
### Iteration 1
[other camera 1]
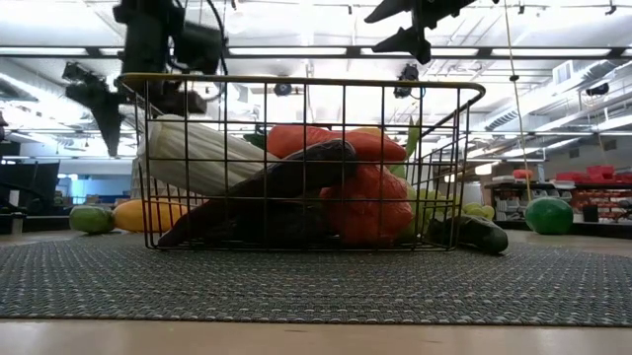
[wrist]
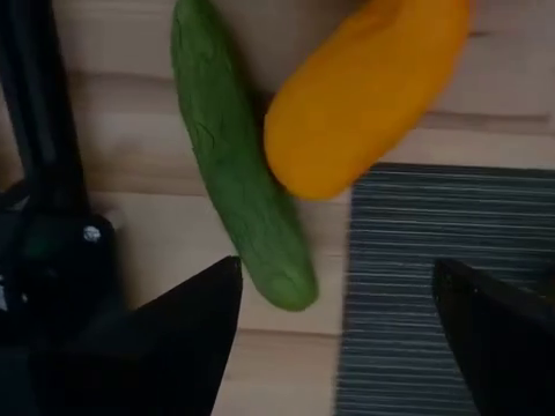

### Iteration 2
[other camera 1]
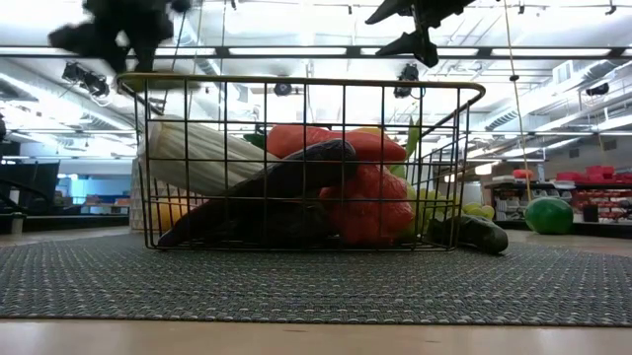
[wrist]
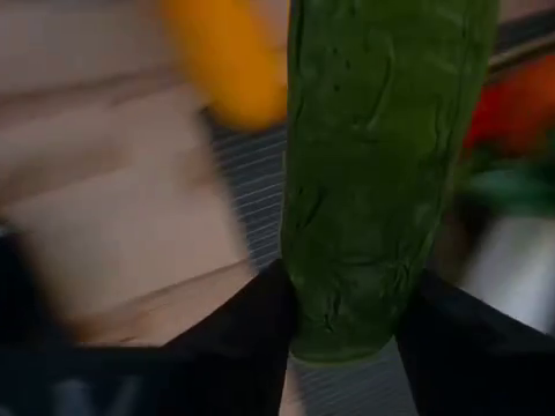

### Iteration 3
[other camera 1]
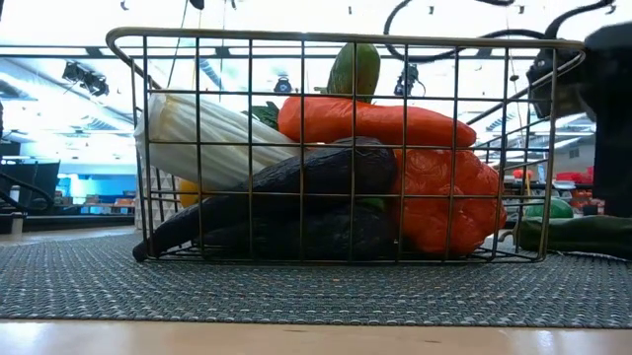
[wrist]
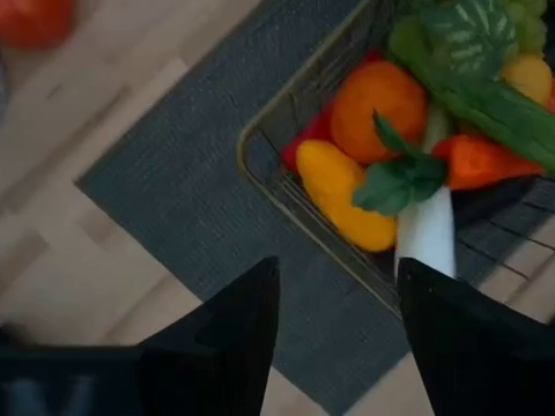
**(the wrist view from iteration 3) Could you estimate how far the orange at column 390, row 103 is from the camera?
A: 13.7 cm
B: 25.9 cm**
B

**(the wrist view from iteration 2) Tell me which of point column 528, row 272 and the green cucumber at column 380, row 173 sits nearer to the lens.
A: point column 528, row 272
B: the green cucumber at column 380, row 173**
B

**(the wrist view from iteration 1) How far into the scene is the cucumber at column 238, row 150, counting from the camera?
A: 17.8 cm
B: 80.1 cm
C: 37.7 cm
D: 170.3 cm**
A

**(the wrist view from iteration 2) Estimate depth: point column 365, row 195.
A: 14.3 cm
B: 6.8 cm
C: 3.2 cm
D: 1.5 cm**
B

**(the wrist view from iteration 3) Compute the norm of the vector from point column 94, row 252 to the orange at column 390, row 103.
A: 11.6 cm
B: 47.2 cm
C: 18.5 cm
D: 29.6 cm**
D

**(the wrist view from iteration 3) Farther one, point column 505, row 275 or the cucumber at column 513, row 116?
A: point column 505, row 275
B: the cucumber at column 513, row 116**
A

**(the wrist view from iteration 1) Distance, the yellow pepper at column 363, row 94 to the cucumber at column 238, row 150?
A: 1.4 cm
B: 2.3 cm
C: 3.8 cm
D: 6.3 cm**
D

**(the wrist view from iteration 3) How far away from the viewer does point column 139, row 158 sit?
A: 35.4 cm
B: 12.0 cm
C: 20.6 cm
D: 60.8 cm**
A

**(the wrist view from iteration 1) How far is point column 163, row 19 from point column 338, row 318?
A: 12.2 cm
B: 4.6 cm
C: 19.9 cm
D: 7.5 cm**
C

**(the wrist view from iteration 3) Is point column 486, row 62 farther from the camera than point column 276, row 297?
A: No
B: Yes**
B

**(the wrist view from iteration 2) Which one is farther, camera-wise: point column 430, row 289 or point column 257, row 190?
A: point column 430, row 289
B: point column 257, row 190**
B

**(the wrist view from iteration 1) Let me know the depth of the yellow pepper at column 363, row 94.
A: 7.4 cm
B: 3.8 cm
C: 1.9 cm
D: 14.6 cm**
D

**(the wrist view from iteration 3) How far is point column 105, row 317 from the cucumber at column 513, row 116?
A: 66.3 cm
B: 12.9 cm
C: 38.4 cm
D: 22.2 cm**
C

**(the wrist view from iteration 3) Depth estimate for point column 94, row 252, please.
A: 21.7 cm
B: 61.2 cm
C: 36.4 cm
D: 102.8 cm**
C

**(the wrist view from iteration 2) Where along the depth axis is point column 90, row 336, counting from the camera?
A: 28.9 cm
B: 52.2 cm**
A

